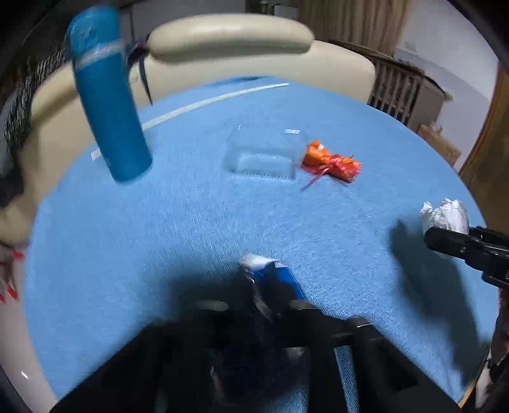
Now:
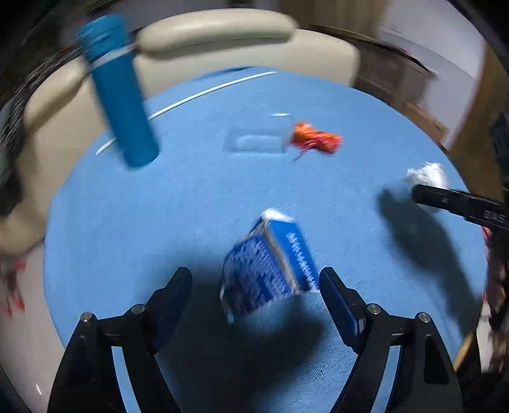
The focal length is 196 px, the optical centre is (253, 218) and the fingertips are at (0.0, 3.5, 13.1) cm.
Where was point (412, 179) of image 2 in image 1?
[428, 219]
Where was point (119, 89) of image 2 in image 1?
[103, 94]
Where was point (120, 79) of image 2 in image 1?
[108, 83]
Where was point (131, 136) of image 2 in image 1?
[119, 145]
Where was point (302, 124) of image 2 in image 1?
[316, 144]
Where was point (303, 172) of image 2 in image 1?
[314, 204]
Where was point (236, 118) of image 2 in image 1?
[241, 132]
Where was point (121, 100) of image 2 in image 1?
[105, 107]
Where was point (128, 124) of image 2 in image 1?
[116, 132]
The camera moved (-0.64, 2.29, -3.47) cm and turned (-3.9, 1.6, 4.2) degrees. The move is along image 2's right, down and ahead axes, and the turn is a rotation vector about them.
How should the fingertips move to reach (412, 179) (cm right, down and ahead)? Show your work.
Same point in image 1: (428, 219)
Lens distortion: too large to triangulate
Estimated depth ≈ 14.6 cm
Right of the camera ≈ 15.9 cm
Down from the camera ≈ -3.8 cm
From the fingertips = (right, down, depth) − fingertips = (15.9, -3.8, 14.6) − (0.0, 3.5, 13.1) = (15.9, -7.3, 1.5) cm
Between the fingers? no
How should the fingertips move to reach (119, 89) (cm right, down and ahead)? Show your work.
Same point in image 1: (103, 94)
Lens distortion: too large to triangulate
Estimated depth ≈ 14.4 cm
Right of the camera ≈ -15.1 cm
Down from the camera ≈ -14.5 cm
From the fingertips = (right, down, depth) − fingertips = (-15.1, -14.5, 14.4) − (0.0, 3.5, 13.1) = (-15.1, -18.0, 1.3) cm
Between the fingers? no
